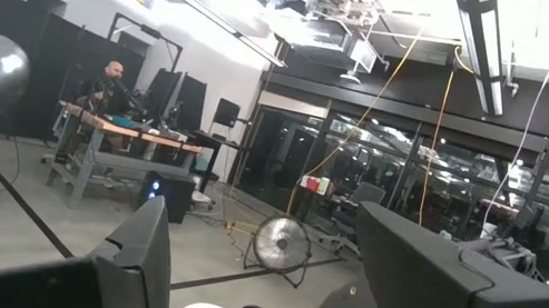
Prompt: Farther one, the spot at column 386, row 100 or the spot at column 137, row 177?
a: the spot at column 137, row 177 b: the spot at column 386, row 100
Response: b

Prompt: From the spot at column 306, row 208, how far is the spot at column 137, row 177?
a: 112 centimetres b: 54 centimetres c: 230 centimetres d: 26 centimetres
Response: c

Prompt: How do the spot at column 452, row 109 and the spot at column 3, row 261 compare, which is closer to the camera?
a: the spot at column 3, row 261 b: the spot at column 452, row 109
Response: a

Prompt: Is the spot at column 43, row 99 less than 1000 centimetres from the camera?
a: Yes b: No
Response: a

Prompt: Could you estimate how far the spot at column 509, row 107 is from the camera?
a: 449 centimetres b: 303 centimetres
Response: a

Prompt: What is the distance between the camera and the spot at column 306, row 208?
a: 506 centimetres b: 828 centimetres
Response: a

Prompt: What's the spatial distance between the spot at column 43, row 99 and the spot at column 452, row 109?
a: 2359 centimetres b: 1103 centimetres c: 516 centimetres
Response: c

